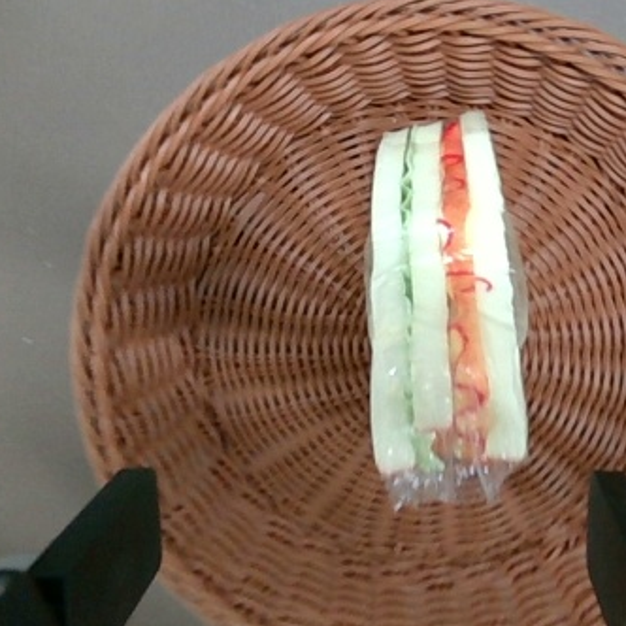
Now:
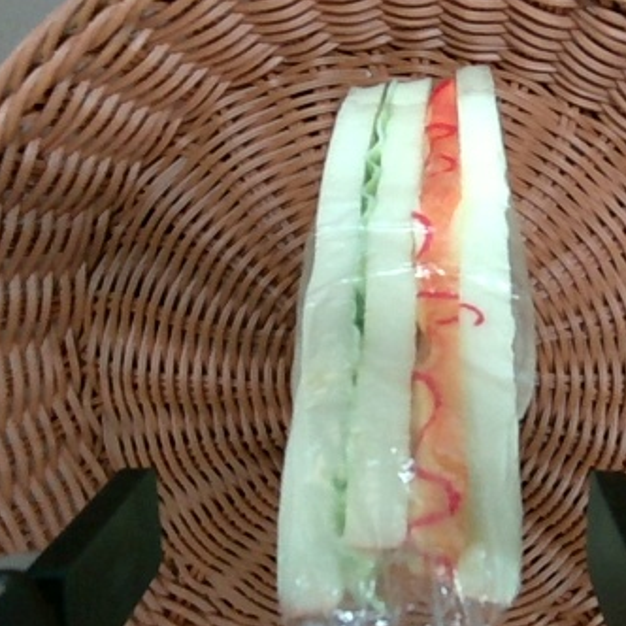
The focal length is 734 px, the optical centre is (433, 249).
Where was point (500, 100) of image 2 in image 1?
[493, 133]
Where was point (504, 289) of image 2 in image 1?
[504, 266]
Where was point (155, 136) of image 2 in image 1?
[242, 178]
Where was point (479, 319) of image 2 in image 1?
[489, 287]
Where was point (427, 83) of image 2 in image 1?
[439, 125]
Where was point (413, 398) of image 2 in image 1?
[449, 339]
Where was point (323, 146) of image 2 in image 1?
[366, 176]
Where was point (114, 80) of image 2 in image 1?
[216, 141]
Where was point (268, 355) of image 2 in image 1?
[335, 333]
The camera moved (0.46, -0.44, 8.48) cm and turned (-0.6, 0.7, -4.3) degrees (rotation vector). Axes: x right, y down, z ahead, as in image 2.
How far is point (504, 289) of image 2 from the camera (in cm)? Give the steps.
In image 1: (504, 266)
Lens distortion: small
With the camera's turn undone = (504, 266) rotated by (0.6, -0.7, 4.3) degrees = (494, 263)
Parallax in y = 263 − 289 = -26 px
Pixels from centre = 263 − 249 = 14 px
Depth = (focal length × move down − pixels from centre × move ahead) ÷ parallax = (734 × (-0.44) − 14 × 8.48) ÷ (-26) = (-322.96 − 118.72) ÷ (-26) = -441.68 ÷ (-26) = 17.0 cm
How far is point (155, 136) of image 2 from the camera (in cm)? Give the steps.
In image 1: (242, 178)
Lens distortion: small
With the camera's turn undone = (242, 178) rotated by (0.6, -0.7, 4.3) degrees = (238, 155)
Parallax in x = 238 − 155 = 83 px
Pixels from centre = 238 − 433 = -195 px
Depth = (focal length × move right − pixels from centre × move ahead) ÷ parallax = (734 × 0.46 − (-195) × 8.48) ÷ 83 = (337.64 − (-1653.6)) ÷ 83 = 1991.24 ÷ 83 = 24.0 cm
